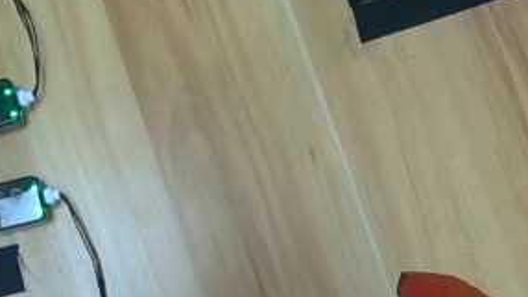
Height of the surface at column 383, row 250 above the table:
0 centimeters.
